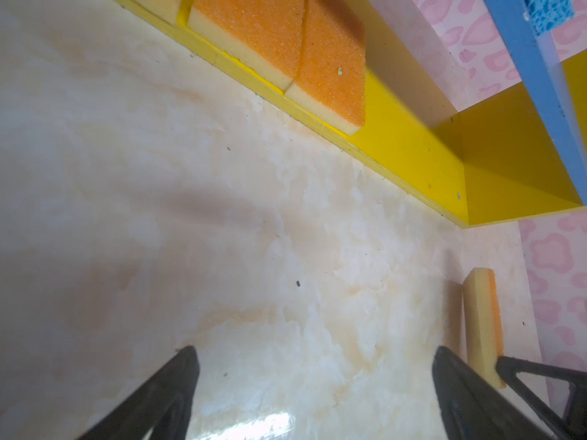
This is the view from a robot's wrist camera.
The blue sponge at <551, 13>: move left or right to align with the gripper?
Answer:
left
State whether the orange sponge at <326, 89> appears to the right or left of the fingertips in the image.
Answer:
right
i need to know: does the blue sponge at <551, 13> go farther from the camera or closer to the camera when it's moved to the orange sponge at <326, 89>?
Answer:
farther
